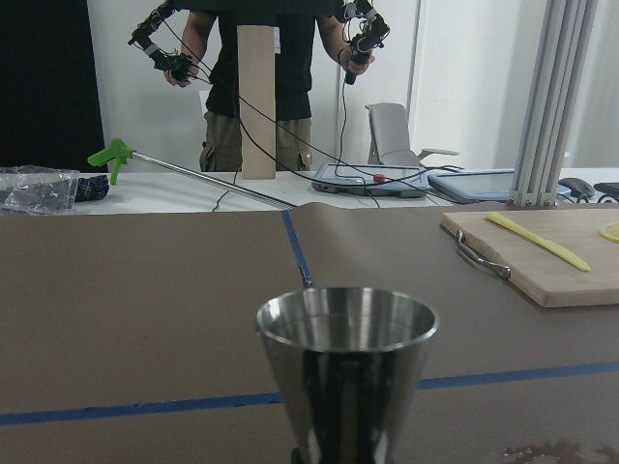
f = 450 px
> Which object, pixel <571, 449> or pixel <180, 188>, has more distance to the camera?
pixel <180, 188>
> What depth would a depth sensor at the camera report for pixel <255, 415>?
290 mm
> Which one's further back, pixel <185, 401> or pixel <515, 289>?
pixel <515, 289>
